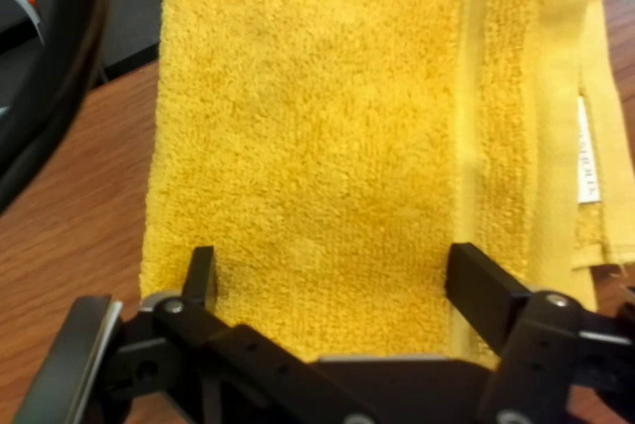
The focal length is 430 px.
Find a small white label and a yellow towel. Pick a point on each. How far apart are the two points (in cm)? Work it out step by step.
Small white label: pixel (589, 195), depth ~ 16.1 cm
Yellow towel: pixel (367, 130), depth ~ 16.7 cm
Offset across the image ~ 8.5 cm
Depth offset = 16.7 - 16.1 = 0.6 cm
Distance = sqrt(offset across the image**2 + depth offset**2) = sqrt(8.5**2 + 0.6**2) = 8.5 cm
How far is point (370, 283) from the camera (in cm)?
15.8
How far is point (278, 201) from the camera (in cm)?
16.3
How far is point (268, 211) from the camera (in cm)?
16.3
